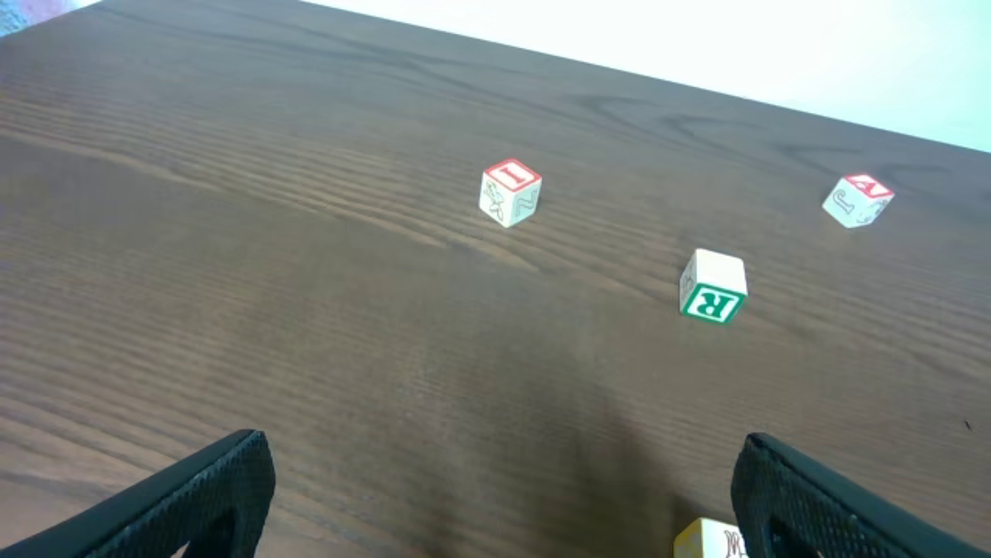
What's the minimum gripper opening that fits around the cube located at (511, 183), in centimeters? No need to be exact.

Approx. 4cm.

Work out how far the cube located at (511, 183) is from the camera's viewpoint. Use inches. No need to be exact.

Approx. 13in.

